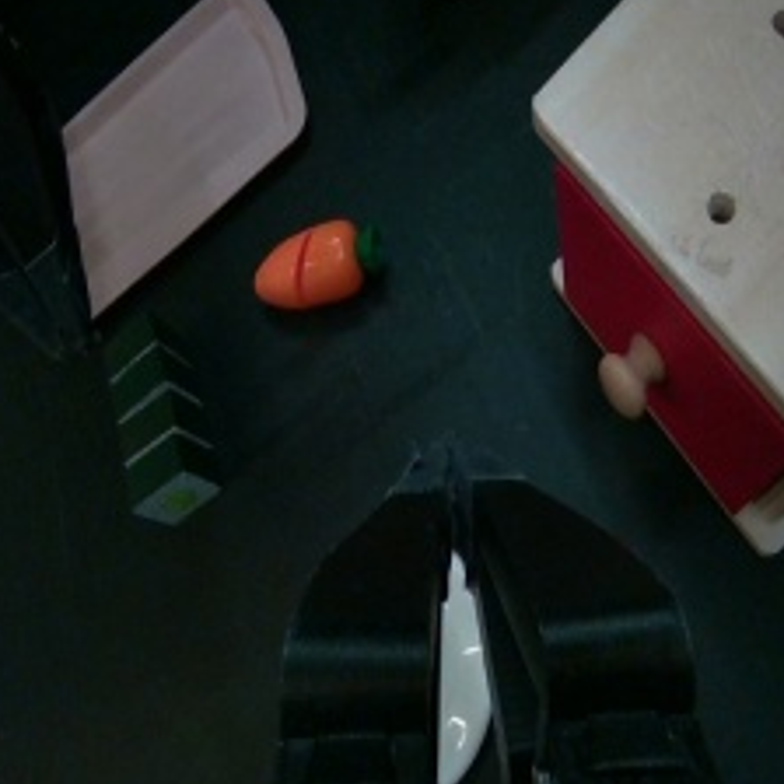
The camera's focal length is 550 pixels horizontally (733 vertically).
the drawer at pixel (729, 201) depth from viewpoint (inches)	7.2
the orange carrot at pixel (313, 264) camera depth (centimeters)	33.2
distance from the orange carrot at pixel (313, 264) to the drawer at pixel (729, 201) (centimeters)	22.6
